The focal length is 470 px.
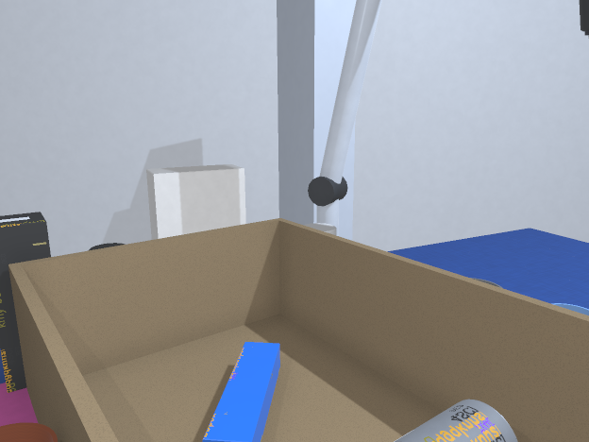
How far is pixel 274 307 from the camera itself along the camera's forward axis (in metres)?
0.812

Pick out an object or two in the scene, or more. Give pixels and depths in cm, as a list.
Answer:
- box [245, 398]: 52.2 cm

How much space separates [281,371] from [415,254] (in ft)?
2.017

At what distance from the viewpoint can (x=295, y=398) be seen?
585 mm

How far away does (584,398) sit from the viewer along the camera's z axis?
0.425 m

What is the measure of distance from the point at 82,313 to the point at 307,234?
1.086 feet

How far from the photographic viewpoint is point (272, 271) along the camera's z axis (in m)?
0.795

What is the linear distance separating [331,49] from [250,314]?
3.725 ft

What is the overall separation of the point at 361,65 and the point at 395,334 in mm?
484

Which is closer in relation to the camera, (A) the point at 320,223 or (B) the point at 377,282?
(B) the point at 377,282

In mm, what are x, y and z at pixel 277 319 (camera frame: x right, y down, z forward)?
(-28, 167, 800)

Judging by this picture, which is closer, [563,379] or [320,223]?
[563,379]

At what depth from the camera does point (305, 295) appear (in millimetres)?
753

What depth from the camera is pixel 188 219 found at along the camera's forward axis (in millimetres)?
2604

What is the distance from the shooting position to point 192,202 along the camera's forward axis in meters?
2.593

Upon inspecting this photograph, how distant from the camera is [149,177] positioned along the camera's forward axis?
8.510ft

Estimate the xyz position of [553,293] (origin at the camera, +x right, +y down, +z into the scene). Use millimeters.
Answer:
(502, 140, 915)

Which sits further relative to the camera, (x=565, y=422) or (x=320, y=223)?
(x=320, y=223)
